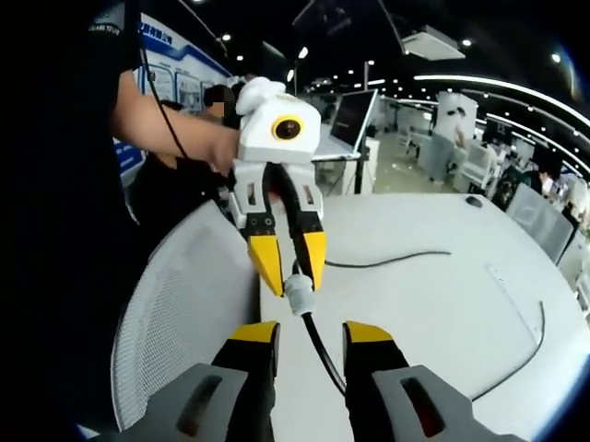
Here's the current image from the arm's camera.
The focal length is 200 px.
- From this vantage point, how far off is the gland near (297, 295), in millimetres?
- 131 millimetres
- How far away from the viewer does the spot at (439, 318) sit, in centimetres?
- 27.3 centimetres
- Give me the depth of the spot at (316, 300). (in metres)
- 0.331 metres
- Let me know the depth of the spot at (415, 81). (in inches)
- 137.5 inches
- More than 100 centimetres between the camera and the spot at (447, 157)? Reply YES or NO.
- YES
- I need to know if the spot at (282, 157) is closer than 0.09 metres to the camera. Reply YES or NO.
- NO
